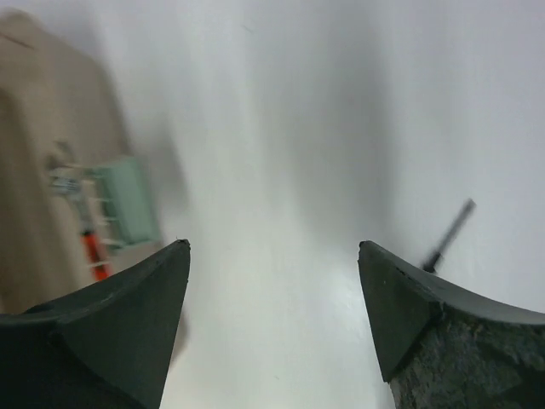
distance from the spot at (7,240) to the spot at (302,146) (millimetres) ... 399
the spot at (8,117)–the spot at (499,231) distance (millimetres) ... 622
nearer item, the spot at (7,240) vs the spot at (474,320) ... spot at (474,320)
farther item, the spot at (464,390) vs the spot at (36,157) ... spot at (36,157)
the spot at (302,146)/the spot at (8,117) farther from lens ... spot at (8,117)
